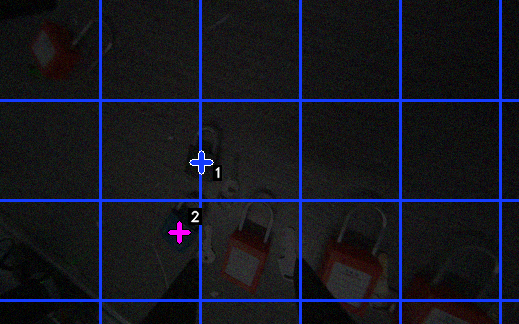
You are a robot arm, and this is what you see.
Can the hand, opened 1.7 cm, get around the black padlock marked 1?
no
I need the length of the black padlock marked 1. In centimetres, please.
5.3 cm
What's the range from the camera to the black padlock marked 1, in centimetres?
17.9 cm
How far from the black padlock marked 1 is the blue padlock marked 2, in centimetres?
7.9 cm
